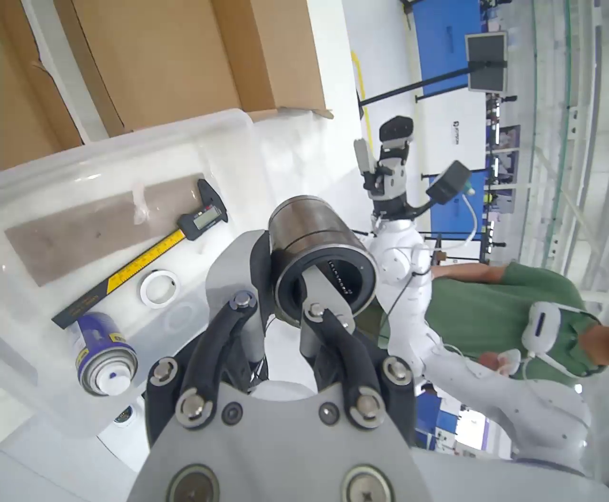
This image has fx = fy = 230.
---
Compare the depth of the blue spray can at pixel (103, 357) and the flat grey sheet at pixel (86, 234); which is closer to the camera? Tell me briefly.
Should be the blue spray can.
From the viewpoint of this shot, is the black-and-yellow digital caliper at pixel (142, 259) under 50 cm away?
Yes
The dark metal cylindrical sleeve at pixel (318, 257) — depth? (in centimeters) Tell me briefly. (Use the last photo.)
The camera is 11.3 cm from the dark metal cylindrical sleeve at pixel (318, 257).
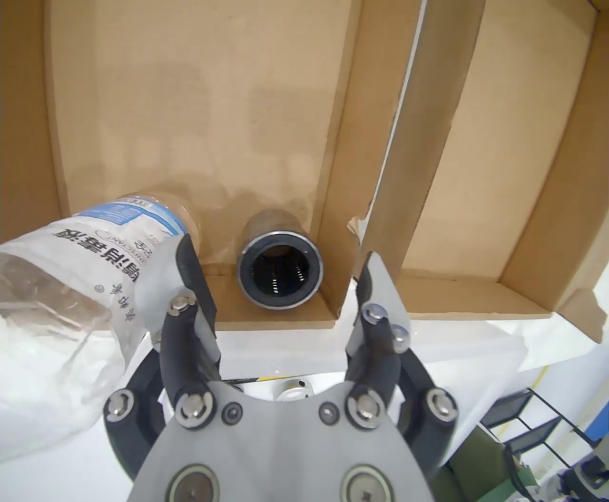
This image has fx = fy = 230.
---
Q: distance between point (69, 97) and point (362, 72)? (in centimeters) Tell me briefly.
Approximately 19.2 cm.
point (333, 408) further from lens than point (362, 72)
No
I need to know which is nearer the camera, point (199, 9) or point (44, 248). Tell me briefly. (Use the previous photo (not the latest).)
Going with point (44, 248).
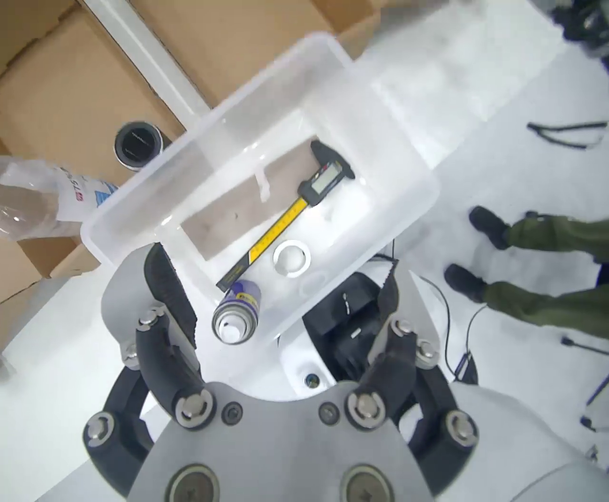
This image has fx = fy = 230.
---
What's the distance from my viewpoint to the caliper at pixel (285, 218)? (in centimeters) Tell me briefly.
That's 29.7 cm.
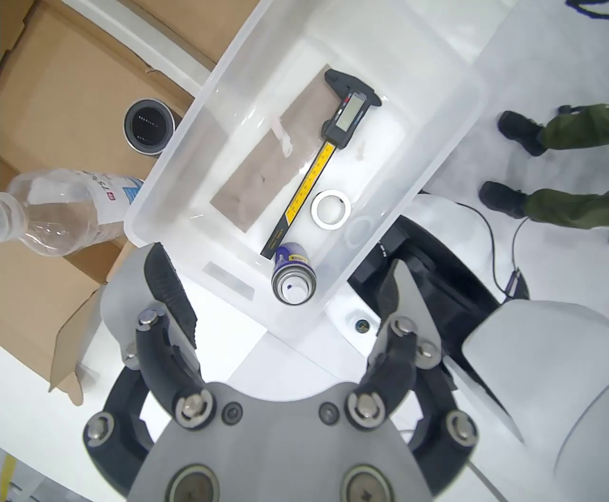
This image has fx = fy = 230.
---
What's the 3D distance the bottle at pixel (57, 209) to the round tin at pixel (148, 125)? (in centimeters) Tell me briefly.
They're about 11.6 cm apart.
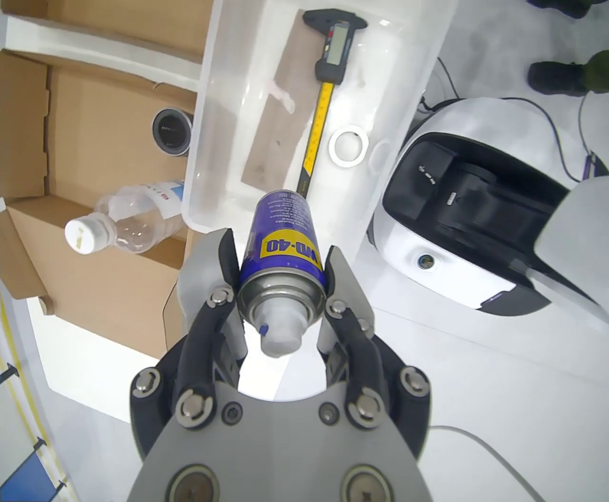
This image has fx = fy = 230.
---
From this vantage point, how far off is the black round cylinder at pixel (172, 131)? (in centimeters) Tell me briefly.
25.3 cm, roughly.
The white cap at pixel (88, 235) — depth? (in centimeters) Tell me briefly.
Approximately 17.4 cm.
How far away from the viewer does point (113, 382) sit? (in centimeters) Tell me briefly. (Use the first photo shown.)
Depth: 17.0 cm.
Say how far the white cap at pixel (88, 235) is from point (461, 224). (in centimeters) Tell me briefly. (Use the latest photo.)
That's roughly 91.3 cm.
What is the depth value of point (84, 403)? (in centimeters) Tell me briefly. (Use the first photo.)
Approximately 21.8 cm.
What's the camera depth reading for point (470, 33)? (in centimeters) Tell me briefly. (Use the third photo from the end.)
I'd say 30.8 cm.
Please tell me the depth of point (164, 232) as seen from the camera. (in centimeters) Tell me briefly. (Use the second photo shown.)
Its depth is about 12.8 cm.
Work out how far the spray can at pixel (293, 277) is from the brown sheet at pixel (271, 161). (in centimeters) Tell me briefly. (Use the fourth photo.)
Straight line: 15.4 cm.
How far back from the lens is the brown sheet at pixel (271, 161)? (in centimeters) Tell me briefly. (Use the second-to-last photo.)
Roughly 27.9 cm from the viewpoint.
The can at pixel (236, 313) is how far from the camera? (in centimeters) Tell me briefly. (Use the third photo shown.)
Estimated at 21.1 cm.
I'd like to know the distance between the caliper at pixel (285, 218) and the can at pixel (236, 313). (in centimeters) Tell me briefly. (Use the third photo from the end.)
roughly 14.0 cm
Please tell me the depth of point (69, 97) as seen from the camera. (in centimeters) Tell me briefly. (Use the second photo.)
Around 13.5 cm.
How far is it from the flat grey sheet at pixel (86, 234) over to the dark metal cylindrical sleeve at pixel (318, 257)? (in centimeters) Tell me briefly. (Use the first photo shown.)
25.5 cm
